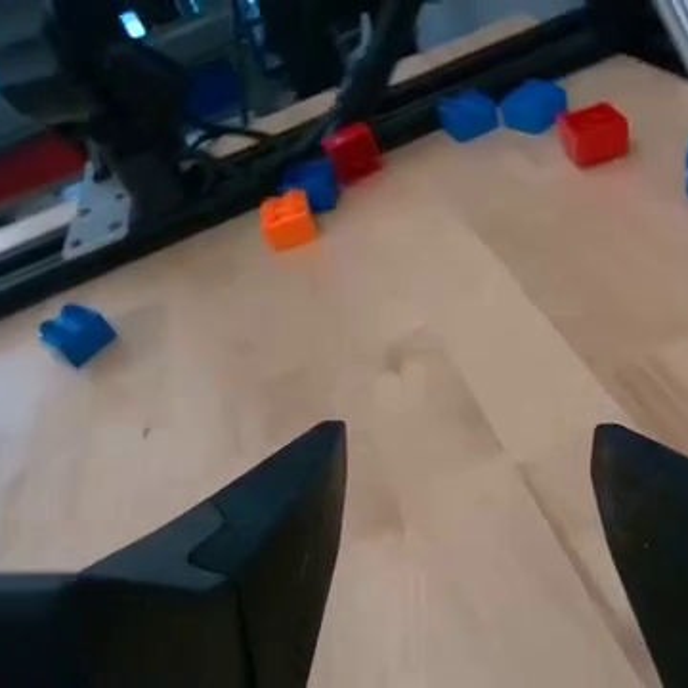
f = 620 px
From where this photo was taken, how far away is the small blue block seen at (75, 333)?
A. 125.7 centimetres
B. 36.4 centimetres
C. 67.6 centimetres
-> B
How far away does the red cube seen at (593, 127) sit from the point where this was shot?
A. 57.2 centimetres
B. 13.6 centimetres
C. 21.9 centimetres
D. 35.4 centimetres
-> D
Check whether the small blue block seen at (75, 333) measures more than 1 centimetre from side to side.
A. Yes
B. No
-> A
